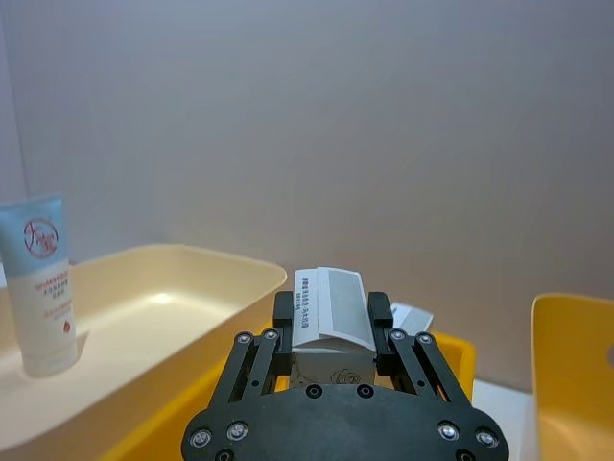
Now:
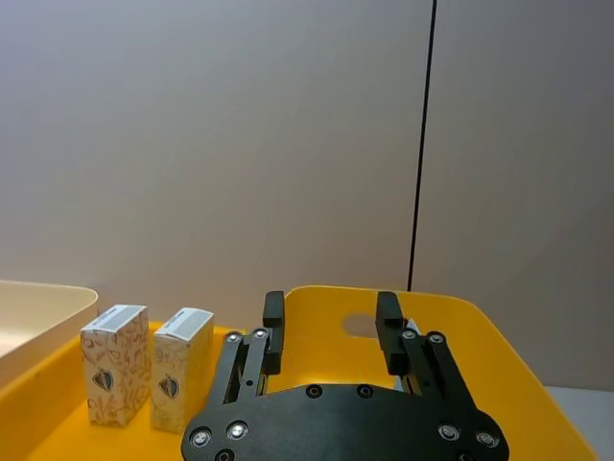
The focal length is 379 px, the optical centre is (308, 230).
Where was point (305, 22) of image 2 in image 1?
out of view
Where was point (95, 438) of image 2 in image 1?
hidden
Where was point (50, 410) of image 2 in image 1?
hidden
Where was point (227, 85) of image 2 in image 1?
[459, 30]
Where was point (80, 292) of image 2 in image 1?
[273, 270]
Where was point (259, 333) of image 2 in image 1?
on the gripper
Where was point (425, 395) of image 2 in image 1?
on the gripper
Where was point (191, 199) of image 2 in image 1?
[399, 174]
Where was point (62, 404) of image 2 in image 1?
hidden
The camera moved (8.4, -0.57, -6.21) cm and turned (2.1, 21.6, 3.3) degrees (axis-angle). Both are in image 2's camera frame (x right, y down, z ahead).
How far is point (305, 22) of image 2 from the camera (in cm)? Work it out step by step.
Same point in image 1: out of view, so can't triangulate
Estimated depth ≈ 41.2 cm
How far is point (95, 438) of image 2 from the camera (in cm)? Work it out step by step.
Same point in image 1: hidden, so can't triangulate
Estimated depth ≈ 34.3 cm
